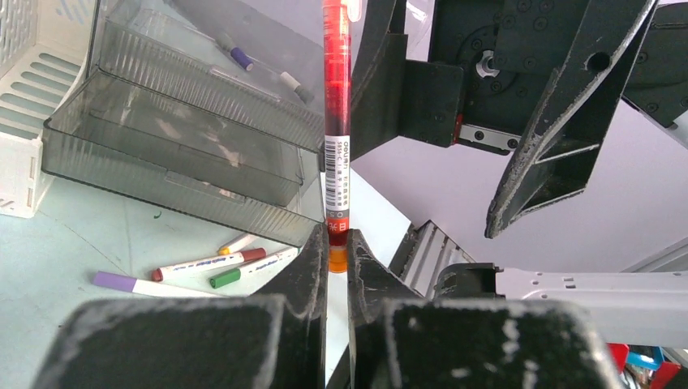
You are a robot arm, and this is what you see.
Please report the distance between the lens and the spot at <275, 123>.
37.5 cm
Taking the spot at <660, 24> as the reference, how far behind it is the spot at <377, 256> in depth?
34.1 cm
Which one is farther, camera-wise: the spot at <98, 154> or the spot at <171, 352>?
The spot at <98, 154>
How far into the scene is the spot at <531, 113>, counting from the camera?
19.5 cm
